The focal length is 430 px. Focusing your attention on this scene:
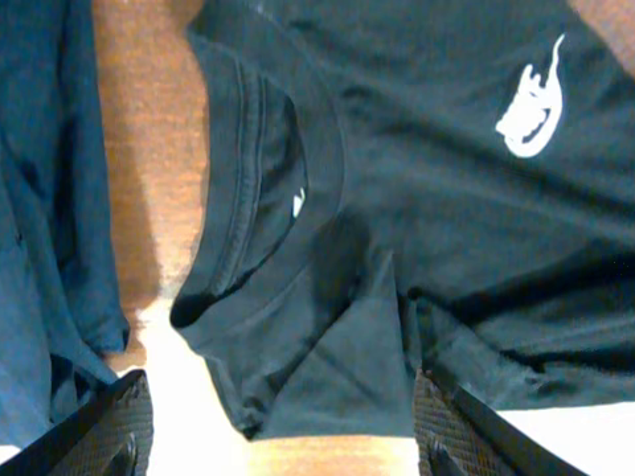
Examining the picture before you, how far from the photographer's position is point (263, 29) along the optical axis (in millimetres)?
181

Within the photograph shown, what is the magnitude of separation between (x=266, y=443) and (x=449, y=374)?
0.127m

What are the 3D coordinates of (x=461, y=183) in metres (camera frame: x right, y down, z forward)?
(0.068, -0.026, 0.210)

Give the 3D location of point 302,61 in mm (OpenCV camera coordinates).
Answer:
(-7, -77, 187)

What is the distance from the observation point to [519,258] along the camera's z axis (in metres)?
0.225

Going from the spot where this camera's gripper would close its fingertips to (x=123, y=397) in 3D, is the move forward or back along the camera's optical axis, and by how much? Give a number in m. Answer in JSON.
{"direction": "back", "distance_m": 0.018}

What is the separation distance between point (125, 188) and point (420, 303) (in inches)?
6.42

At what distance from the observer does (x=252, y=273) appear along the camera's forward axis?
0.228 metres

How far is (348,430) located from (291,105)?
195mm

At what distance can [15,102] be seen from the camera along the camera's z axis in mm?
169

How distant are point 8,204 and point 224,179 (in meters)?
0.091

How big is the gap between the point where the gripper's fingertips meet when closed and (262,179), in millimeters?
130

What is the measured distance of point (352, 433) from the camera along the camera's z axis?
0.268 metres

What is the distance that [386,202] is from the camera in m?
0.213

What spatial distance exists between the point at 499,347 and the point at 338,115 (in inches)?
6.00

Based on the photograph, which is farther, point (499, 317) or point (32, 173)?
point (499, 317)

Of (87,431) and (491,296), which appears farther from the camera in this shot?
(491,296)

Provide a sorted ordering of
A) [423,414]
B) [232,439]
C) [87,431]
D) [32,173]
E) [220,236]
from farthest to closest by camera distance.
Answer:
[232,439] → [220,236] → [32,173] → [423,414] → [87,431]

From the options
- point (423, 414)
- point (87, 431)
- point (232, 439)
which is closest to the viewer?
point (87, 431)

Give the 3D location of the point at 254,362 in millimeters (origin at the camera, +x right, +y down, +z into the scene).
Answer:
(-37, 73, 248)

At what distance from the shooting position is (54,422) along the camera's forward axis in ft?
0.654

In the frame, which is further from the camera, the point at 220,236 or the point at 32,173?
the point at 220,236

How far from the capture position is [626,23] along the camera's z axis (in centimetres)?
18.4

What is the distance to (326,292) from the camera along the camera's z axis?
0.751 feet

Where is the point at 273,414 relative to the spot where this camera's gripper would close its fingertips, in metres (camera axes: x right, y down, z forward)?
(-0.019, 0.073, 0.165)

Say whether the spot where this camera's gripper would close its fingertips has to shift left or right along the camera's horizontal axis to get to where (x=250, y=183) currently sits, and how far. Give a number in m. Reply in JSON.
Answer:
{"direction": "left", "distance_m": 0.025}

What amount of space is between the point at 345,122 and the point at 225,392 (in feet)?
0.567
